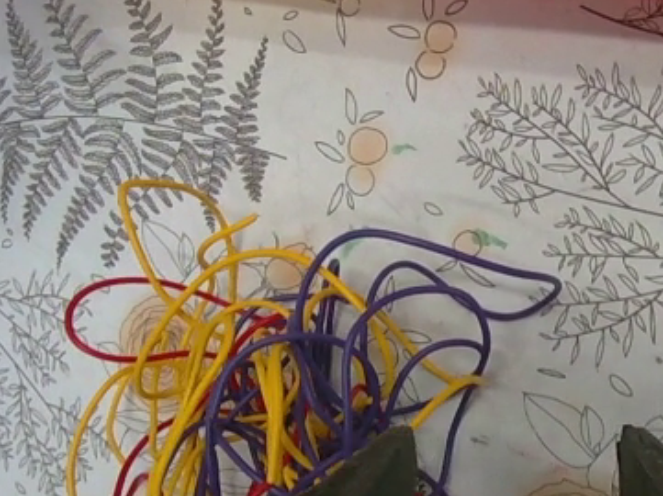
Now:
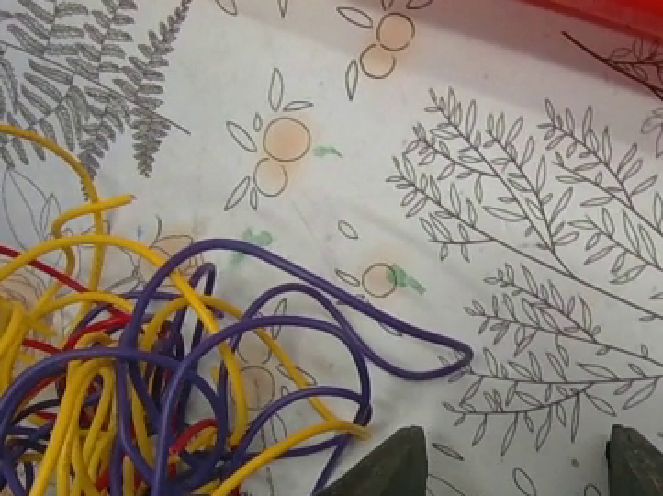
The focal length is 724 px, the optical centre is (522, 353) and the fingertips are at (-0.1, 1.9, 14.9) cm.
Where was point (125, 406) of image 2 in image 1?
[307, 378]
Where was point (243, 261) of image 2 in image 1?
[353, 253]
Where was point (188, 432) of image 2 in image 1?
[351, 395]
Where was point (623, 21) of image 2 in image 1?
out of view
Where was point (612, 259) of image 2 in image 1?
[658, 185]
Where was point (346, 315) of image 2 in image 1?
[446, 279]
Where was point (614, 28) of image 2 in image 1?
out of view
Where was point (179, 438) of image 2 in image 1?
[350, 398]
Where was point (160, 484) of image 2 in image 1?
[349, 432]
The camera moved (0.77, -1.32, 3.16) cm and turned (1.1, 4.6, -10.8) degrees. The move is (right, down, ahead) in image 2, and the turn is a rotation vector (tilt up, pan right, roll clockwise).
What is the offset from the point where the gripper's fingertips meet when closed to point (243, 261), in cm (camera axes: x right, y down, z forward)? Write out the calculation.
Match in image 1: (353, 253)
Lens distortion: small
With the camera's turn undone = (353, 253) rotated by (-1.1, -4.6, 10.8) degrees = (312, 229)
Disparity in x = 312 − 243 = 69 px
Pixels from centre = 312 − 522 = -210 px
Depth = (focal length × move right − pixels from centre × move ahead) ÷ disparity = (724 × 0.77 − (-210) × 3.16) ÷ 69 = (557.48 − (-663.6)) ÷ 69 = 1221.08 ÷ 69 = 17.7 cm
Right of the camera = (x − centre x) × depth ÷ focal length = (243 − 522) × 17.7 ÷ 724 = -6.8 cm
Down from the camera = (y − centre y) × depth ÷ focal length = (261 − 353) × 17.7 ÷ 724 = -2.2 cm
From the fingertips = (right, down, depth) − fingertips = (-6.8, -2.2, 17.7) − (-0.1, 1.9, 14.9) = (-6.7, -4.1, 2.8) cm
Is that point where the fingertips would close? no
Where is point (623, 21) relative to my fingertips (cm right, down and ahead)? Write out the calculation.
Match in image 1: out of view, so can't triangulate
Depth ≈ 13.0 cm
Right of the camera = (x − centre x) × depth ÷ focal length = (623 − 522) × 13.0 ÷ 724 = 1.8 cm
Down from the camera = (y − centre y) × depth ÷ focal length = (21 − 353) × 13.0 ÷ 724 = -6.0 cm
From the fingertips = (right, down, depth) − fingertips = (1.8, -6.0, 13.0) − (-0.1, 1.9, 14.9) = (1.9, -7.9, -1.9) cm
Is that point where the fingertips would close? no
